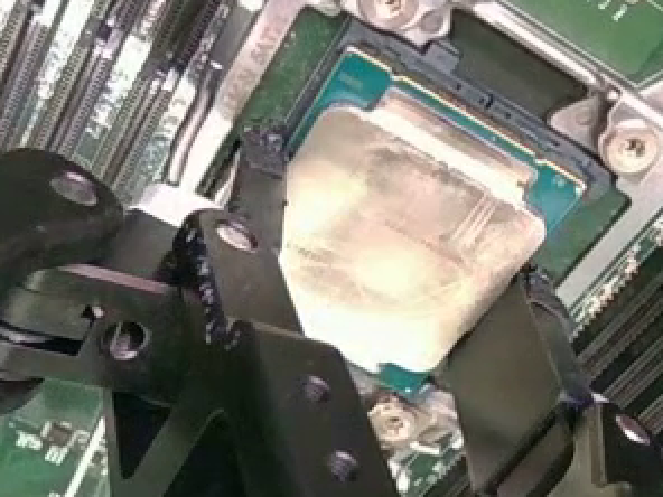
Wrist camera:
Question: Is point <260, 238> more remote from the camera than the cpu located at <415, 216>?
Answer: no

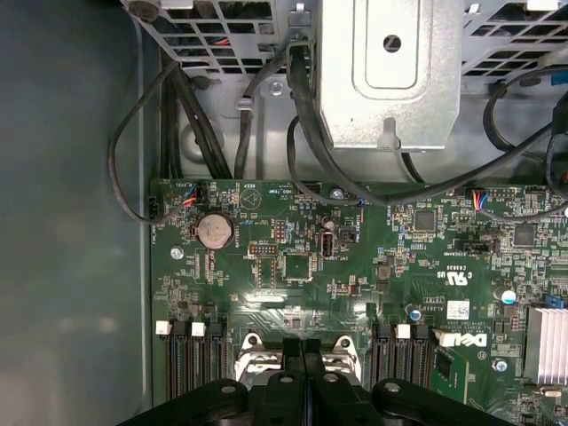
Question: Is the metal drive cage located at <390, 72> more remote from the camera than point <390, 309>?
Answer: no

